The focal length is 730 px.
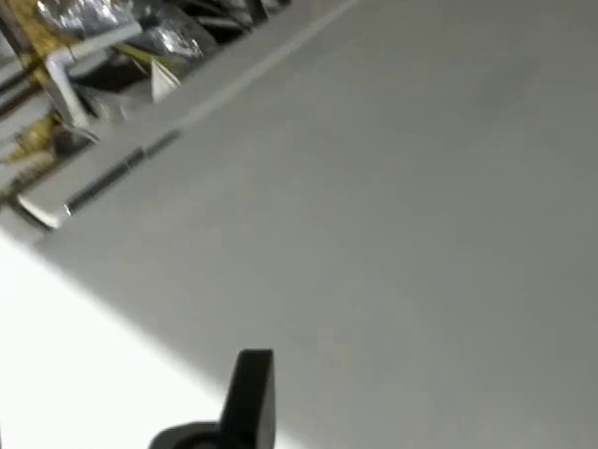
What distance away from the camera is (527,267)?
29.3 centimetres

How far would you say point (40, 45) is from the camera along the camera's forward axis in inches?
57.88

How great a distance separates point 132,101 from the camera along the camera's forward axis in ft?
4.05

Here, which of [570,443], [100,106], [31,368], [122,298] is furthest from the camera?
[100,106]

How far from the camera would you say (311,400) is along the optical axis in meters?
0.27

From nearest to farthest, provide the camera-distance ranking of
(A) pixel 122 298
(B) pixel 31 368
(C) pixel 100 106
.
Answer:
1. (A) pixel 122 298
2. (B) pixel 31 368
3. (C) pixel 100 106

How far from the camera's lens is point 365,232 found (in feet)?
1.06

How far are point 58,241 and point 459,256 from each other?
0.615 ft

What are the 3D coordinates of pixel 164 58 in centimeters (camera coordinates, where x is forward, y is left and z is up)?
(140.6, 24.8, 30.7)

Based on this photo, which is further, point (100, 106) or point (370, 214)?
point (100, 106)

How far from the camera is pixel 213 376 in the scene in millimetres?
288

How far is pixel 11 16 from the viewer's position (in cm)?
143.8

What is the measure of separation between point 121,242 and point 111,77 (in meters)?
1.16

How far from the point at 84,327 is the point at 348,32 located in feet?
0.73

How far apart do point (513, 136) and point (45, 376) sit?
10.82 inches

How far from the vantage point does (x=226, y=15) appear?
1479mm

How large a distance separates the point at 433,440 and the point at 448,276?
0.07m

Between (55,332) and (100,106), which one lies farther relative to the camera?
(100,106)

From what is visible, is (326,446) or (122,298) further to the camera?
(122,298)

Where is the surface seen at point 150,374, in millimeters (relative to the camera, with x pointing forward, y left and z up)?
(309, 62, -64)

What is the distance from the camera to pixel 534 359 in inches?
10.45

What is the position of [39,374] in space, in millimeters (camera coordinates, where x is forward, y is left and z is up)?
(406, 142, -83)

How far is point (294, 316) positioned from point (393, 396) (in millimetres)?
55
